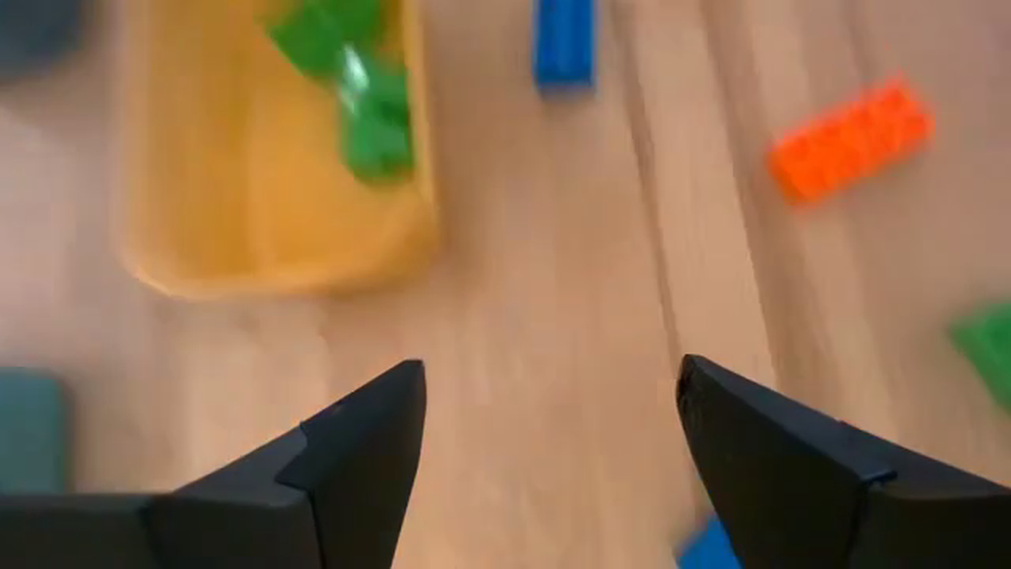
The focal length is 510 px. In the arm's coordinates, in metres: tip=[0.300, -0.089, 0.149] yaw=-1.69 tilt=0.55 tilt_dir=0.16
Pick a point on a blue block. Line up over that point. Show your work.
Blue block: at (566, 33)
Going straight down, the gripper lands at: (582, 381)
Offset right in the image ≈ -0.003 m
Offset up in the image ≈ 0.185 m
Image right, in the arm's axes = (cos(yaw), sin(yaw)) = (cos(-1.69), sin(-1.69)) = (-0.119, -0.993)
Image up, in the arm's axes = (-sin(yaw), cos(yaw)) = (0.993, -0.119)
Move = offset right · image right + offset up · image up = -0.003 · (-0.119, -0.993) + 0.185 · (0.993, -0.119) = (0.184, -0.019) m
New position = tip + move = (0.300, -0.089) + (0.184, -0.019) = (0.484, -0.108) m
Length of the move = √(0.184² + (-0.019)²) = 0.185 m
Lined up before the move (within 0.02 m)? 0.185 ≥ 0.02, so no
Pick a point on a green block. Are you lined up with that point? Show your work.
Green block: at (981, 334)
Going straight down, the gripper lands at: (582, 381)
Offset right in the image ≈ 0.179 m
Offset up in the image ≈ 0.020 m
Image right, in the arm's axes = (cos(yaw), sin(yaw)) = (cos(-1.69), sin(-1.69)) = (-0.119, -0.993)
Image up, in the arm's axes = (-sin(yaw), cos(yaw)) = (0.993, -0.119)
Move = offset right · image right + offset up · image up = 0.179 · (-0.119, -0.993) + 0.020 · (0.993, -0.119) = (-0.001, -0.180) m
New position = tip + move = (0.300, -0.089) + (-0.001, -0.180) = (0.299, -0.269) m
Length of the move = √((-0.001)² + (-0.180)²) = 0.180 m
Lined up (within 0.02 m)? 0.180 ≥ 0.02, so no
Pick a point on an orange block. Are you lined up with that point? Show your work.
Orange block: at (875, 128)
Going straight down, the gripper lands at: (582, 381)
Offset right in the image ≈ 0.144 m
Offset up in the image ≈ 0.119 m
Image right, in the arm's axes = (cos(yaw), sin(yaw)) = (cos(-1.69), sin(-1.69)) = (-0.119, -0.993)
Image up, in the arm's axes = (-sin(yaw), cos(yaw)) = (0.993, -0.119)
Move = offset right · image right + offset up · image up = 0.144 · (-0.119, -0.993) + 0.119 · (0.993, -0.119) = (0.101, -0.157) m
New position = tip + move = (0.300, -0.089) + (0.101, -0.157) = (0.401, -0.246) m
Length of the move = √(0.101² + (-0.157)²) = 0.187 m
Lined up (within 0.02 m)? 0.187 ≥ 0.02, so no
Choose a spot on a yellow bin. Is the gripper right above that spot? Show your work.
Yellow bin: at (250, 218)
Going straight down, the gripper lands at: (582, 381)
Offset right in the image ≈ -0.196 m
Offset up in the image ≈ 0.096 m
Image right, in the arm's axes = (cos(yaw), sin(yaw)) = (cos(-1.69), sin(-1.69)) = (-0.119, -0.993)
Image up, in the arm's axes = (-sin(yaw), cos(yaw)) = (0.993, -0.119)
Move = offset right · image right + offset up · image up = -0.196 · (-0.119, -0.993) + 0.096 · (0.993, -0.119) = (0.119, 0.183) m
New position = tip + move = (0.300, -0.089) + (0.119, 0.183) = (0.419, 0.094) m
Length of the move = √(0.119² + 0.183²) = 0.218 m
Lined up (within 0.02 m)? 0.218 ≥ 0.02, so no
